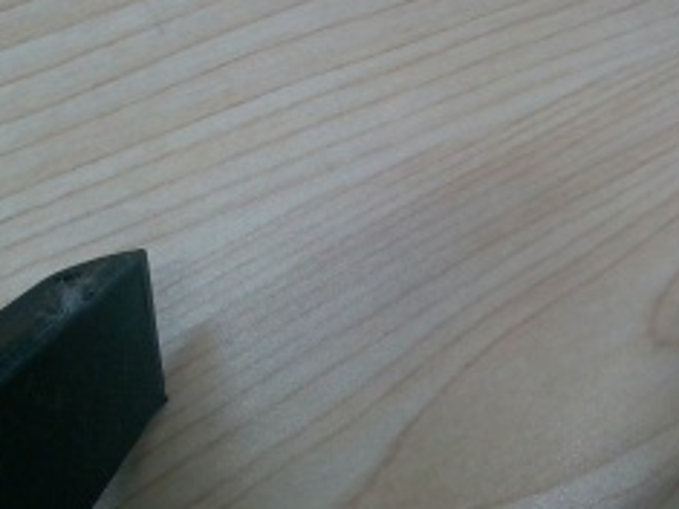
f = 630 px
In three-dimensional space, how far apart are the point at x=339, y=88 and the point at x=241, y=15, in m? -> It comes to 0.028 metres.
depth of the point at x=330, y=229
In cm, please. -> 10.8 centimetres.
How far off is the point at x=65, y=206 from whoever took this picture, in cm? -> Roughly 11.5 centimetres.
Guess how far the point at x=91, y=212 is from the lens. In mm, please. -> 114 millimetres.
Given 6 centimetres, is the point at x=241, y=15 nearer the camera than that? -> no
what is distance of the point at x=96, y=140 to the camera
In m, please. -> Somewhere near 0.121 metres.
